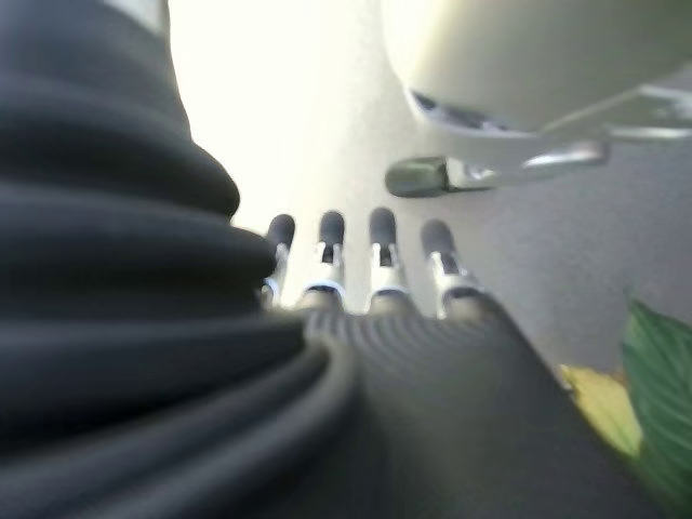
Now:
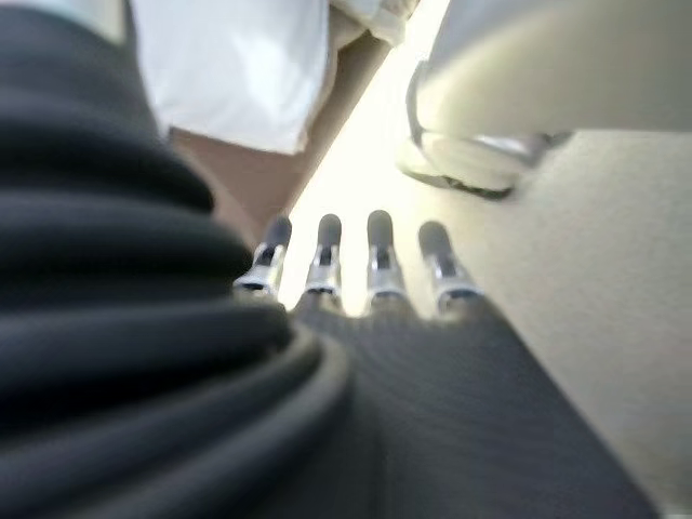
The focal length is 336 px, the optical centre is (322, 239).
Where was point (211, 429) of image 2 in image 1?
on the gripper
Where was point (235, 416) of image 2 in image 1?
on the gripper
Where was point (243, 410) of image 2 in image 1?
on the gripper
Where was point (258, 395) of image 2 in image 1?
on the gripper
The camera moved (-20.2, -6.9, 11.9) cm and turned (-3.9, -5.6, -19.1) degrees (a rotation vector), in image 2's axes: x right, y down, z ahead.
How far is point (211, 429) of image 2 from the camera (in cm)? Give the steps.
Same point in image 1: it moves with the camera, so can't triangulate
Estimated depth ≈ 5.2 cm
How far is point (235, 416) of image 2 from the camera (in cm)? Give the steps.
Same point in image 1: it moves with the camera, so can't triangulate
Estimated depth ≈ 5.4 cm
